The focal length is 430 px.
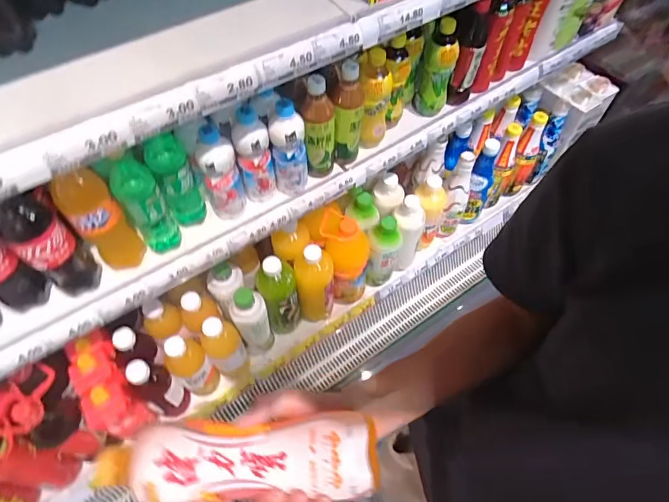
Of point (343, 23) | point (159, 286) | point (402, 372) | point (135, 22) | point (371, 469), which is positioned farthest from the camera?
point (159, 286)

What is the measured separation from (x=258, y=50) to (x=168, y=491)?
50.9 centimetres

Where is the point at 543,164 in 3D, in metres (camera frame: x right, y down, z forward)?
(0.609, -0.252, 1.251)

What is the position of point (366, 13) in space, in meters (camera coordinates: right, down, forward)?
(0.046, -0.342, 0.617)

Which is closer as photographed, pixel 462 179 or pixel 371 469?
pixel 371 469

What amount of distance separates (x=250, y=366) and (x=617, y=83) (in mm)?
1222

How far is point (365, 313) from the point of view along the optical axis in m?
1.173

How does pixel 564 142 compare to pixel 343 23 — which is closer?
pixel 343 23

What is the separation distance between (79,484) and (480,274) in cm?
114.3

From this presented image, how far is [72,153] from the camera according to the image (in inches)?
19.49

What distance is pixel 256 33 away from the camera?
0.576 metres

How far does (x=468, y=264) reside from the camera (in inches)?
51.11

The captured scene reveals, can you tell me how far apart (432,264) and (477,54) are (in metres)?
0.567

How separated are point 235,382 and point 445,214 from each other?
68.5cm

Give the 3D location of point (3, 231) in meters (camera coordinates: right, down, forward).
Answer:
(-0.446, -0.026, 0.579)

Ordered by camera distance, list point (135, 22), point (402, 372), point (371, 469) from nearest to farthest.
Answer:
point (371, 469) → point (402, 372) → point (135, 22)

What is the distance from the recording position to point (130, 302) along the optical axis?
736 millimetres

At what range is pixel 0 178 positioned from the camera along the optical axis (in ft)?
1.538

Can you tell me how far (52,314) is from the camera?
0.723 metres

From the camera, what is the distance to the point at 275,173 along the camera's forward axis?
794 millimetres

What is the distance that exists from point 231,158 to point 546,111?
2.882 feet

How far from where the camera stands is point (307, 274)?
3.236 feet

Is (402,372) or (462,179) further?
(462,179)
